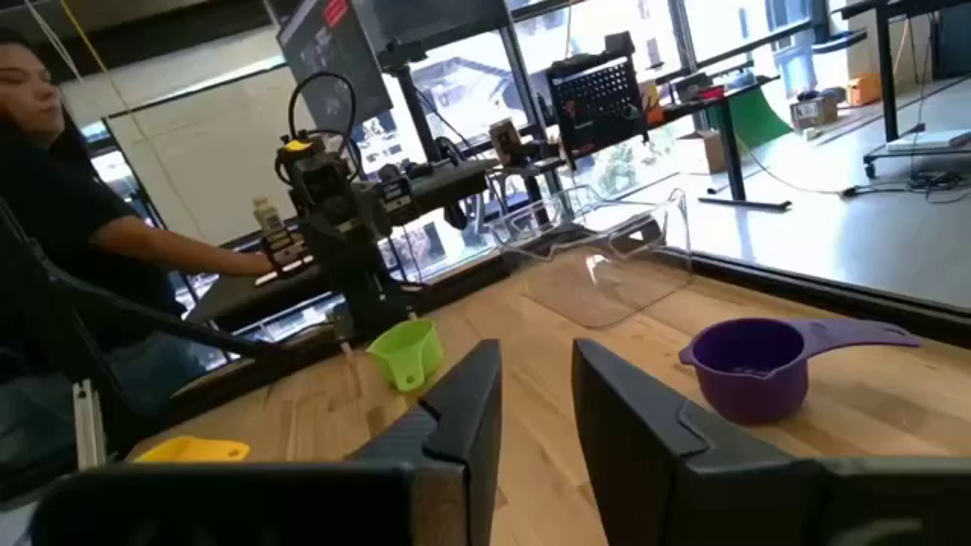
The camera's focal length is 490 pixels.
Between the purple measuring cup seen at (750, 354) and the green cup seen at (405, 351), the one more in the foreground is the purple measuring cup.
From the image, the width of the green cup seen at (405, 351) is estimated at 7 cm.
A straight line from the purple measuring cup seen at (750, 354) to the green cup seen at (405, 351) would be 34 cm long.
